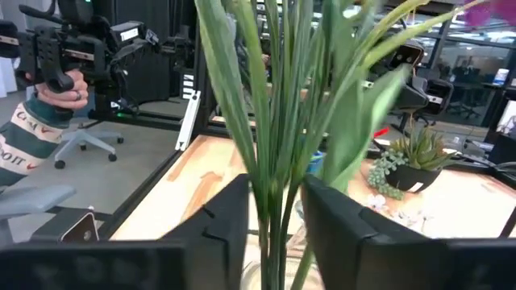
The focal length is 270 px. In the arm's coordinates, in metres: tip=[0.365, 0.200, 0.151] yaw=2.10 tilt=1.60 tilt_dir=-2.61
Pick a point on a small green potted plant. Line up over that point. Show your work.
Small green potted plant: pixel (405, 171)
Going straight down, the gripper lands at: (278, 221)
Offset right in the picture ≈ 0.264 m
Offset up in the picture ≈ 0.330 m
Picture right, in the arm's axes = (cos(yaw), sin(yaw)) = (cos(2.10), sin(2.10)) = (-0.505, 0.863)
Picture up, in the arm's axes = (-sin(yaw), cos(yaw)) = (-0.863, -0.505)
Move = offset right × picture right + offset up × picture up = 0.264 × (-0.505, 0.863) + 0.330 × (-0.863, -0.505) = (-0.418, 0.061) m
Target = tip + move = (0.365, 0.200) + (-0.418, 0.061) = (-0.053, 0.261) m
Length of the move = √((-0.418)² + 0.061²) = 0.422 m
Lined up to begin with (within 0.02 m)? 0.422 ≥ 0.02, so no
